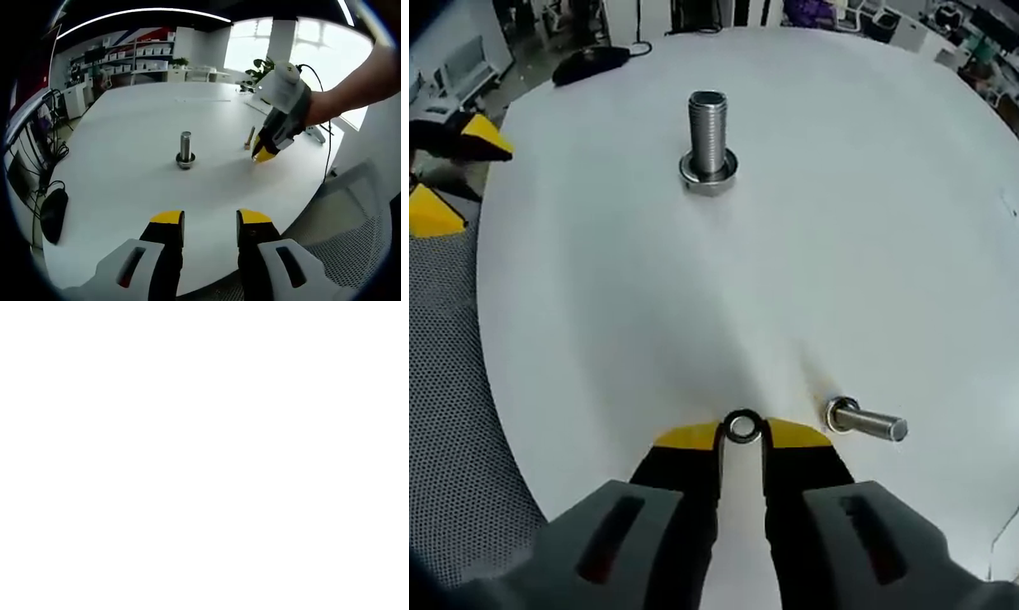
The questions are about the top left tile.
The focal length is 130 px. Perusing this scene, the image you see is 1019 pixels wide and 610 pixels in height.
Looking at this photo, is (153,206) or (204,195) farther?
(204,195)

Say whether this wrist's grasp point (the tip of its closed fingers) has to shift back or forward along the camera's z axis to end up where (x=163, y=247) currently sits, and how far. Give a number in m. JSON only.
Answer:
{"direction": "back", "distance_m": 0.066}

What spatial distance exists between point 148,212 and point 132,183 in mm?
65

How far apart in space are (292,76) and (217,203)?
0.718 ft

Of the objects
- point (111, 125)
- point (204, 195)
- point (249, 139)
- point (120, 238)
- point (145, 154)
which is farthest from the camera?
point (111, 125)

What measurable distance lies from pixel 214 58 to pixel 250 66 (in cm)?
143.5

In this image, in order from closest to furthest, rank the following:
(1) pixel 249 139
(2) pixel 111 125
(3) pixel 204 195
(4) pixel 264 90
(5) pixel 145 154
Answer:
(4) pixel 264 90
(3) pixel 204 195
(5) pixel 145 154
(1) pixel 249 139
(2) pixel 111 125

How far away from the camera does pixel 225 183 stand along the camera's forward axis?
23.3 centimetres

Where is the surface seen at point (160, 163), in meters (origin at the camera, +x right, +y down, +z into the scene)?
(-0.094, 0.021, 0.251)

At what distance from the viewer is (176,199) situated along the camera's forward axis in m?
0.196

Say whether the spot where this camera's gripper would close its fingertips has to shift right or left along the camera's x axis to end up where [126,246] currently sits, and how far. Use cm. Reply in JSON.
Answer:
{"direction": "left", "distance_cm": 4.3}

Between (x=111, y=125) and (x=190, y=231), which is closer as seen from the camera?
(x=190, y=231)

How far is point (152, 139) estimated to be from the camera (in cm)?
30.7

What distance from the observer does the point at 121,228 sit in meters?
0.136

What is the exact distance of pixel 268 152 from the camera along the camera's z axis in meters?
0.241

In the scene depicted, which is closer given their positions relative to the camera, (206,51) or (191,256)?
(191,256)

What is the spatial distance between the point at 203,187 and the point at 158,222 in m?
0.143

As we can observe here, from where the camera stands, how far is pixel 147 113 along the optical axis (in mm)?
429

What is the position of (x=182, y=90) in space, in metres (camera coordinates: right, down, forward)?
(-0.160, -0.387, 0.755)

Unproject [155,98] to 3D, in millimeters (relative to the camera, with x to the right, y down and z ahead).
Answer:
(-255, -264, 578)

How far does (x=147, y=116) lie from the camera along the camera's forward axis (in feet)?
1.355

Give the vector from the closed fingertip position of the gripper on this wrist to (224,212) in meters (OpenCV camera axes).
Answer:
(0.027, 0.040, 0.064)

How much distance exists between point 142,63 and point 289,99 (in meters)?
5.771

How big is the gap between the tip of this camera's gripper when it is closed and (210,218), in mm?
70

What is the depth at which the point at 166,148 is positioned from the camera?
290 millimetres

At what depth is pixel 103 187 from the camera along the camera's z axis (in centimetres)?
17.9

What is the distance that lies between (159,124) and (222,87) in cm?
86.6
